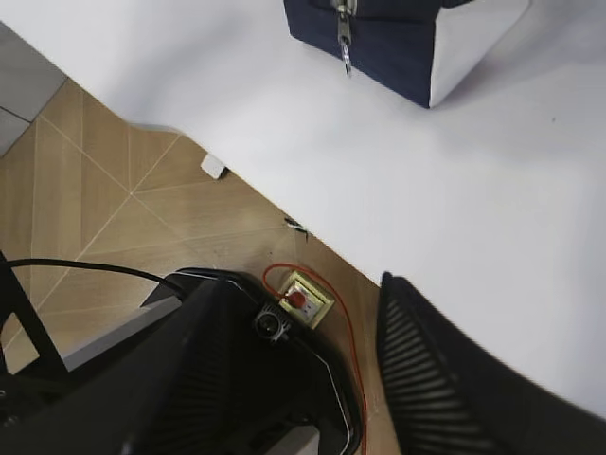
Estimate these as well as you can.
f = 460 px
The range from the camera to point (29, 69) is 1373 mm.
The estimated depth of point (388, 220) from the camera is 366 mm.
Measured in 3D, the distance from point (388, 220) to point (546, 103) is 150 mm.
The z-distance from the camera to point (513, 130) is 361 mm.
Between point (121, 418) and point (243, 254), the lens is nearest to point (121, 418).
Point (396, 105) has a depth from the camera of 384 mm.
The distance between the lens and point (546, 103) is 360 mm.
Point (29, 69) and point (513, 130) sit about 1444 mm from each other.
